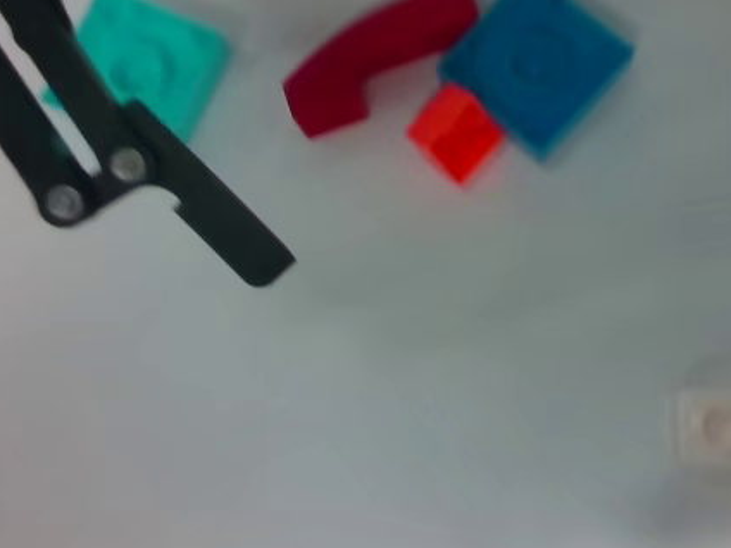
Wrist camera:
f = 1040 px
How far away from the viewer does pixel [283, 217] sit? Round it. 10 inches.
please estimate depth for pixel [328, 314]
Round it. 9 inches or so.
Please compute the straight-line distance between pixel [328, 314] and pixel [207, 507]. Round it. My estimate is 2 inches.
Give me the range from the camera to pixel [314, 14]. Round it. Maybe 10 inches.
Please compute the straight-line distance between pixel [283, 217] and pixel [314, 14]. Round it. approx 2 inches
